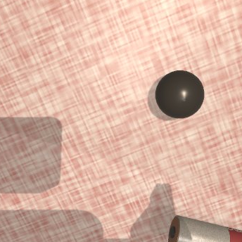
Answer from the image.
farther target (the ball at (179, 94), the battery at (211, 236)): the battery
the spot at pixel (200, 44) depth (from camera): 200 millimeters
sensor-to-spot at pixel (9, 184) distance: 220 millimeters
measured depth of the spot at pixel (134, 154): 217 millimeters
the ball at (179, 94) ↔ the battery at (211, 236) distance: 90 millimeters
range to the spot at pixel (214, 183): 224 millimeters
